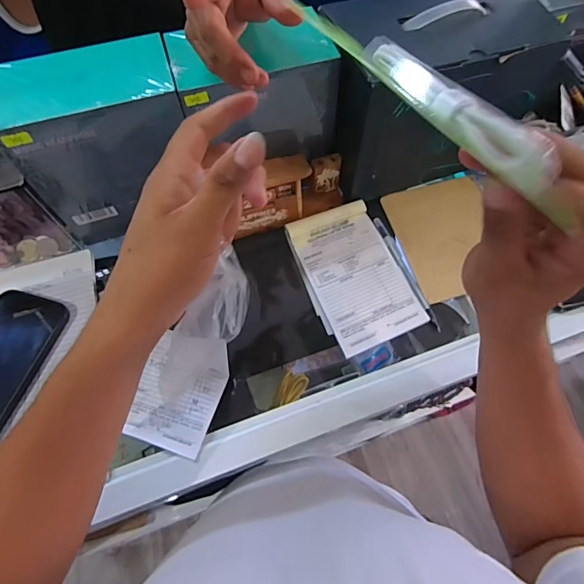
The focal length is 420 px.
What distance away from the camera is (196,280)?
0.253 meters

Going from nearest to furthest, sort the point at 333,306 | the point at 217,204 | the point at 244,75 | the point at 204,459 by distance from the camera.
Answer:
the point at 217,204, the point at 244,75, the point at 204,459, the point at 333,306

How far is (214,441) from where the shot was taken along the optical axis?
0.437 meters

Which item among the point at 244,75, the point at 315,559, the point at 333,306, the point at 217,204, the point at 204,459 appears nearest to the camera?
the point at 217,204

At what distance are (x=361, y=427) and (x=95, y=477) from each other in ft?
3.009

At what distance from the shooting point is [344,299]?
1.593 ft

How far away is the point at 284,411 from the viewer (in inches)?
17.82

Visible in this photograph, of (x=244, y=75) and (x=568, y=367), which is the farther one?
(x=568, y=367)

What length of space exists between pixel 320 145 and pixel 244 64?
8.07 inches

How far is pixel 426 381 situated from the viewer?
0.444m

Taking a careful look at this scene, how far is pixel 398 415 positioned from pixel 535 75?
0.919 metres

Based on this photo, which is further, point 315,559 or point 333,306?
point 333,306

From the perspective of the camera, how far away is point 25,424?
0.282 metres

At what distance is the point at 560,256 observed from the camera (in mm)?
223

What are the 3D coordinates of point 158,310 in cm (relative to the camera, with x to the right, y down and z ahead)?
(-7.8, 0.8, 25.4)

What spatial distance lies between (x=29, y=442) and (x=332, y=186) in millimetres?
394

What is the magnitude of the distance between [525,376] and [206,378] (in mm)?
295

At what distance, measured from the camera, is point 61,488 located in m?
0.298

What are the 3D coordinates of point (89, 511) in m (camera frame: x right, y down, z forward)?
(-0.144, 0.151, 0.338)

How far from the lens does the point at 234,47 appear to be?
286mm

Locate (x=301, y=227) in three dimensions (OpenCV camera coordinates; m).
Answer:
(0.012, -0.085, 0.512)

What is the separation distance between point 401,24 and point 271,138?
198mm

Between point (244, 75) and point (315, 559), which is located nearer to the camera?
point (315, 559)
